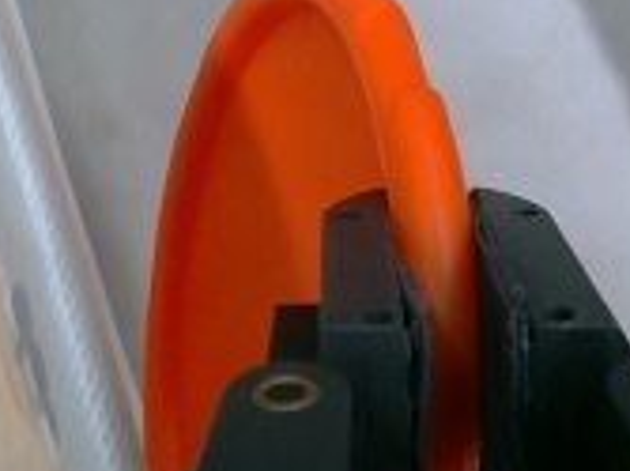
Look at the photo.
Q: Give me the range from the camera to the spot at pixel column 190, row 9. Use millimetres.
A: The spot at pixel column 190, row 9 sits about 292 mm away.
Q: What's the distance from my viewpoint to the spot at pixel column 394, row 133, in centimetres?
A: Maybe 11 cm.
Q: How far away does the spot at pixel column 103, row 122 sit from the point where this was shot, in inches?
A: Approximately 11 in.
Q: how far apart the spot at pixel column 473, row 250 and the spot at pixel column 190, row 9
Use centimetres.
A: Close to 22 cm.
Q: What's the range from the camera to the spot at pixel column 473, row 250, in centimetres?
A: Maybe 10 cm.
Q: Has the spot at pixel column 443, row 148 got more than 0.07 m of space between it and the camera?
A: yes
